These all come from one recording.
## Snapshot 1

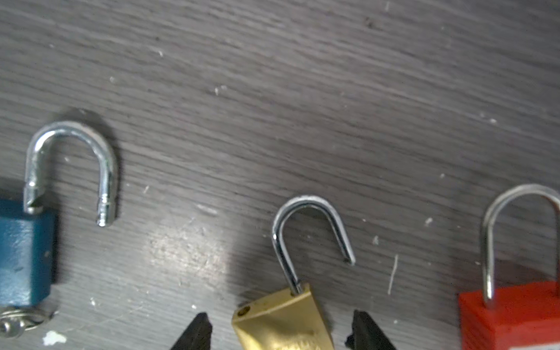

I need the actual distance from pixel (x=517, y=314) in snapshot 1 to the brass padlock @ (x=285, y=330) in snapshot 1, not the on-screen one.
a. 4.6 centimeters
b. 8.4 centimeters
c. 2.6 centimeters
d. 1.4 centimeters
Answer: b. 8.4 centimeters
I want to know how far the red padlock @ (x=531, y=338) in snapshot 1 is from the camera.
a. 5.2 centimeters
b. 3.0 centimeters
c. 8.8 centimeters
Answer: c. 8.8 centimeters
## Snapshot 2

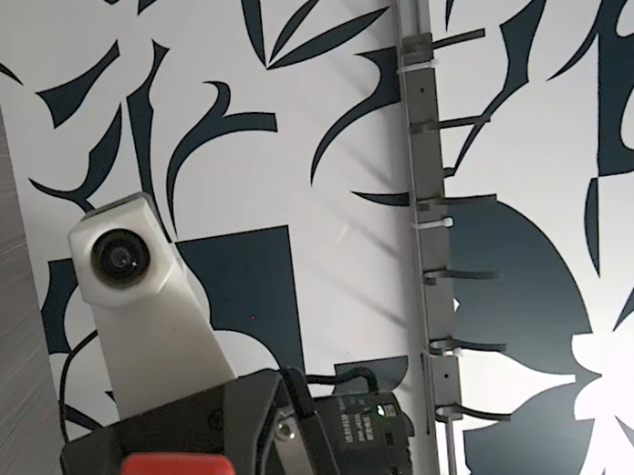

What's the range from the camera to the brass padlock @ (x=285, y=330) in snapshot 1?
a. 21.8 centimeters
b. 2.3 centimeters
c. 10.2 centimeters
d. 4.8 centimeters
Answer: c. 10.2 centimeters
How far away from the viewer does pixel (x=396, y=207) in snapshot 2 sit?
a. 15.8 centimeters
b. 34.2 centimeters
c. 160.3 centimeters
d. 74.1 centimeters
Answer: d. 74.1 centimeters
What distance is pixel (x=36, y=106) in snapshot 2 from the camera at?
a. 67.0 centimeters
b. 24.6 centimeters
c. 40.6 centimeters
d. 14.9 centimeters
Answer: a. 67.0 centimeters
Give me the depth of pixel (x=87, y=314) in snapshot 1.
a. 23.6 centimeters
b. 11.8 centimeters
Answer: b. 11.8 centimeters
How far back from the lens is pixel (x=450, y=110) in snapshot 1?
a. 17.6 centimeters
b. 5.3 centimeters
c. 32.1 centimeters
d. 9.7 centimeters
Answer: d. 9.7 centimeters
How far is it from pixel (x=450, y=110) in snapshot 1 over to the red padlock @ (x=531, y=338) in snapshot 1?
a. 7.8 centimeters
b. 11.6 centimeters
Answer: a. 7.8 centimeters
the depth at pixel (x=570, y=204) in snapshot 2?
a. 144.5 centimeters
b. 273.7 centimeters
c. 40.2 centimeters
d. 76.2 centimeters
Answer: d. 76.2 centimeters
